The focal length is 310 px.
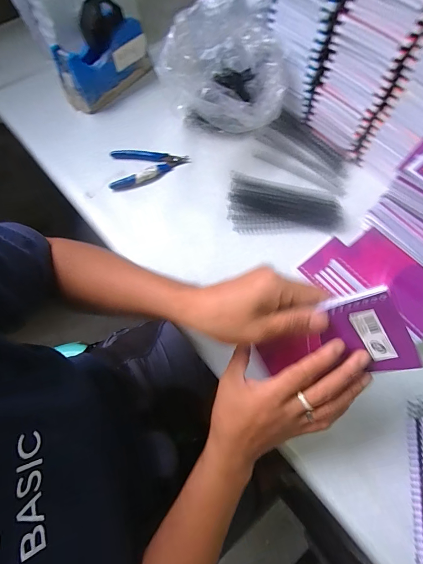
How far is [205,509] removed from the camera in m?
0.277

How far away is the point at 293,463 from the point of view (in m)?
0.333

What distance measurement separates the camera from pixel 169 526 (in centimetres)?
28.2

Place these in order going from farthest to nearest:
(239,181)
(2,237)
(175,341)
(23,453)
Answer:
(175,341), (239,181), (2,237), (23,453)

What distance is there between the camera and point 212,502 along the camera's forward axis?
27.8 cm

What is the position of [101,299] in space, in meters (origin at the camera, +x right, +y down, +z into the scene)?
(-0.108, 0.017, 0.303)

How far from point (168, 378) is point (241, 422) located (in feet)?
0.797

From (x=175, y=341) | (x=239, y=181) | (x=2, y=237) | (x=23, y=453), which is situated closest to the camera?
(x=23, y=453)

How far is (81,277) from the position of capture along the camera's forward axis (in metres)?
0.306

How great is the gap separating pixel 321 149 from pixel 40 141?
0.462 m

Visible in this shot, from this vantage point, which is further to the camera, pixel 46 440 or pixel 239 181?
pixel 239 181

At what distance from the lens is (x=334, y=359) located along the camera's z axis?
253mm

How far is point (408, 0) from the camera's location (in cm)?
31.6

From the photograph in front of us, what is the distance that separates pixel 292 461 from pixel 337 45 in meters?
0.500

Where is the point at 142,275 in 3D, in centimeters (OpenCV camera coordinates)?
(-6.8, -0.6, 30.7)

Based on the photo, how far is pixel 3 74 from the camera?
56.8cm

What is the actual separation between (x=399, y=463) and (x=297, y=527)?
1.973 feet

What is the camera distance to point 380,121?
16.38 inches

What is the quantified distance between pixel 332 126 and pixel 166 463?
21.21 inches

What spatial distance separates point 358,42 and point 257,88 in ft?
0.462

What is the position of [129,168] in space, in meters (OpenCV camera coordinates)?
(-0.127, -0.176, 0.482)

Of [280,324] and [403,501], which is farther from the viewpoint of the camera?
[403,501]

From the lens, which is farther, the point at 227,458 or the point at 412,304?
the point at 412,304
